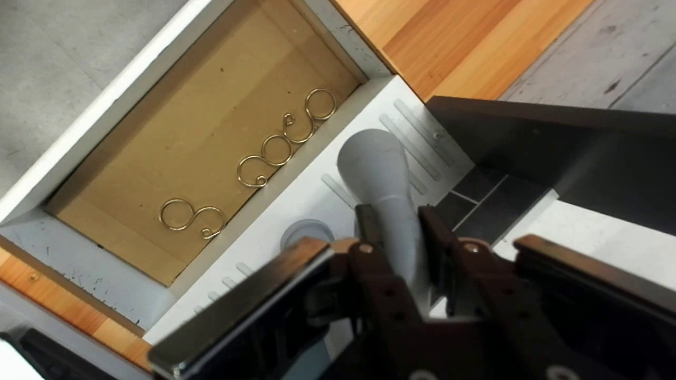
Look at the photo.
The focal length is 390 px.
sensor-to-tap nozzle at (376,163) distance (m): 0.185
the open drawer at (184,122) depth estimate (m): 0.418
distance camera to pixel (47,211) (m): 0.403
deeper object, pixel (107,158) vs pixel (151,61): pixel (107,158)
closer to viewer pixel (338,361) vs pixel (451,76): pixel (338,361)
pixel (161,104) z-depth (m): 0.408
